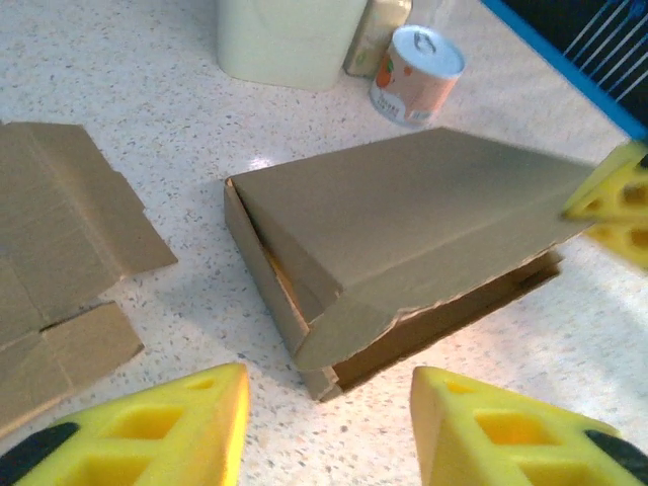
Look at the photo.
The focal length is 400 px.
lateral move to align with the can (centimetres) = 7.6 to the right
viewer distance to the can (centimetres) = 35.6
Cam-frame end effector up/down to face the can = up
